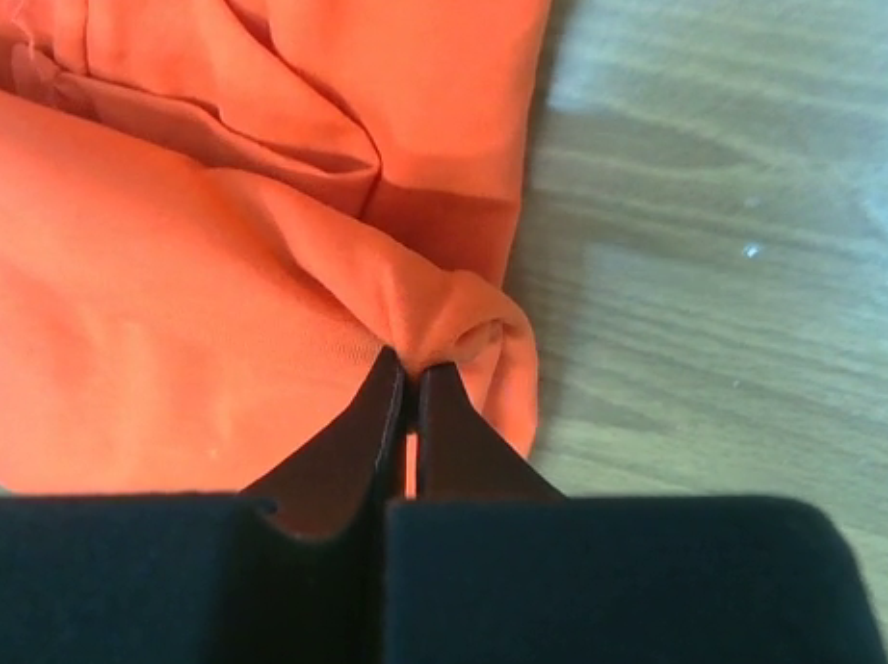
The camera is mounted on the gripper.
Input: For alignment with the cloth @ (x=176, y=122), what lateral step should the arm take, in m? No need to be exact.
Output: It comes to 0.06 metres to the left.
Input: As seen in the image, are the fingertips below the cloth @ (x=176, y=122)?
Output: Yes.
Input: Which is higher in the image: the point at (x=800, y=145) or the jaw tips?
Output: The point at (x=800, y=145) is higher in the image.
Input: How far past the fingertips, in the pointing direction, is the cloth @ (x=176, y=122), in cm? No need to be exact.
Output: 6 centimetres or so.
